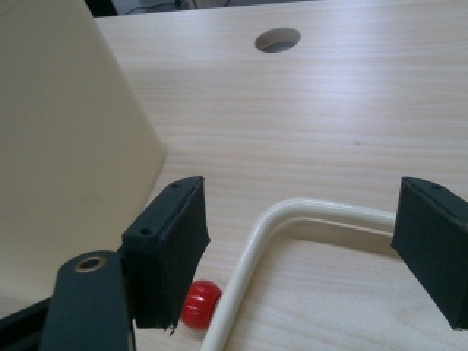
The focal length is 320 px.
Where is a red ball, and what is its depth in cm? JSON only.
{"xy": [204, 291], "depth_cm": 16.6}
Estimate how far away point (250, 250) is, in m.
0.18
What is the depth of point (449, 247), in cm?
7.4
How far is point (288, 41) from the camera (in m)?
0.36
